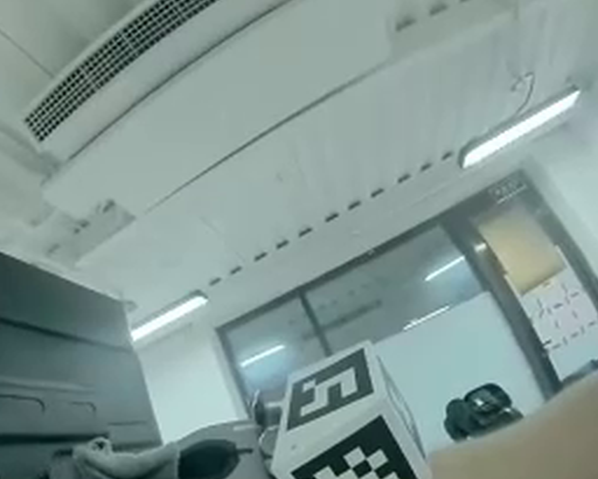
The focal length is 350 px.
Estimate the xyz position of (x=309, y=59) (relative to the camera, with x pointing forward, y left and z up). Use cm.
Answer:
(149.4, -6.9, 75.2)

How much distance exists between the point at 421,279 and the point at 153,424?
350.9cm

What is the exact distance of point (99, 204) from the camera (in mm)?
1499

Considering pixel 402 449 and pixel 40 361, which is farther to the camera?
pixel 40 361

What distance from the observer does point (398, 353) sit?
3332 millimetres

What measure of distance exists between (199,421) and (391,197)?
9.296ft

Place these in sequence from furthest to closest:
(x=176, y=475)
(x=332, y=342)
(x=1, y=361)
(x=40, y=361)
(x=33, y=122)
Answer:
1. (x=332, y=342)
2. (x=33, y=122)
3. (x=40, y=361)
4. (x=1, y=361)
5. (x=176, y=475)

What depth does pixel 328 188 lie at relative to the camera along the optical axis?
9.810 ft

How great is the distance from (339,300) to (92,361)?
3.370 m

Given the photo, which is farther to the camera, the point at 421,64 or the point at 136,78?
the point at 421,64

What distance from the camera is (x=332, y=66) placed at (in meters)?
1.580

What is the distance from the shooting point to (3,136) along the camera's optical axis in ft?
4.052

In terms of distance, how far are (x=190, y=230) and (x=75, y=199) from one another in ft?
3.849

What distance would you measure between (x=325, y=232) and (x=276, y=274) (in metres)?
0.632

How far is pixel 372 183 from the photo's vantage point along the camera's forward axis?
3.261 meters

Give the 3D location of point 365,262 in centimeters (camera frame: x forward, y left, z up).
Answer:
(378.0, -69.0, -23.2)

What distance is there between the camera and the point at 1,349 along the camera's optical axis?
24.2cm

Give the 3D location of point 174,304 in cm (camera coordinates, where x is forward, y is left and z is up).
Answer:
(253.4, 94.1, -48.5)

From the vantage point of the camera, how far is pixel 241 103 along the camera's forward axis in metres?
1.506

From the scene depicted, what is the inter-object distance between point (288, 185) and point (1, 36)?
202.7 cm

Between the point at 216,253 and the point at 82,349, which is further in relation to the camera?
the point at 216,253

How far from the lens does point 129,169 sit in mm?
1456

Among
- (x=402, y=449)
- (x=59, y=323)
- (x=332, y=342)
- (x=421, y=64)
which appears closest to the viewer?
(x=402, y=449)
